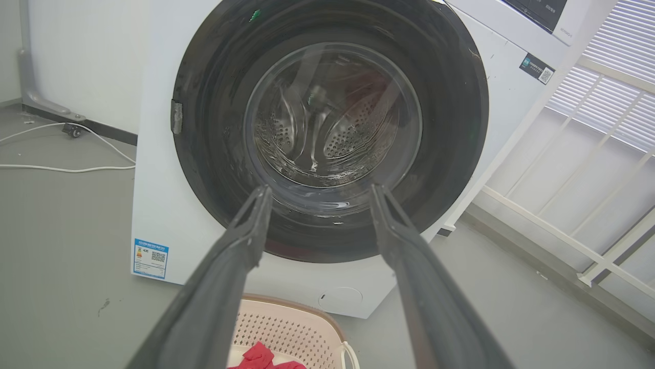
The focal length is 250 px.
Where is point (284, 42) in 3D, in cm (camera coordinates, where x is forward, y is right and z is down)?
(35.5, -5.8, -19.4)

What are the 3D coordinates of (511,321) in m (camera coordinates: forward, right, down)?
(0.988, 0.762, 0.583)

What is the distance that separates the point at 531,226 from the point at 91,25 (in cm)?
242.9

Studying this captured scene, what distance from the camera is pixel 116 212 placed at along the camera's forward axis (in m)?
0.725

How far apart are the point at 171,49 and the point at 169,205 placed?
283mm

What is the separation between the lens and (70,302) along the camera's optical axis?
496 millimetres

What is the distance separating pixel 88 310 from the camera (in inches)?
19.57

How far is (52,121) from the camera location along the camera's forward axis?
36.36 inches

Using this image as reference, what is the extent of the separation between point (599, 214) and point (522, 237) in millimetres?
429

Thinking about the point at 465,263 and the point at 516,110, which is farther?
the point at 465,263

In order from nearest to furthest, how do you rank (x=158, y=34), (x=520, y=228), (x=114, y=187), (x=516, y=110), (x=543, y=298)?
(x=158, y=34), (x=516, y=110), (x=114, y=187), (x=543, y=298), (x=520, y=228)

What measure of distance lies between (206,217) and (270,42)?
0.344m

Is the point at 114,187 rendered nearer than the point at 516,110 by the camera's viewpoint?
No

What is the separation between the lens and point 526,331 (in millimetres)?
962

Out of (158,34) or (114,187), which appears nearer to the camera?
(158,34)

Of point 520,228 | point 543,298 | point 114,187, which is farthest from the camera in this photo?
point 520,228

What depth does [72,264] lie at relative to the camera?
0.560m

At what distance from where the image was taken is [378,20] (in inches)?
13.07

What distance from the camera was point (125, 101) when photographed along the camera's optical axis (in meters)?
0.930

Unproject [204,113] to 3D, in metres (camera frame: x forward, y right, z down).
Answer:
(0.379, -0.184, -0.099)

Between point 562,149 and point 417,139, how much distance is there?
1586 mm

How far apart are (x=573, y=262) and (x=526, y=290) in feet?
2.017

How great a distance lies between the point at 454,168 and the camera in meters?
0.437
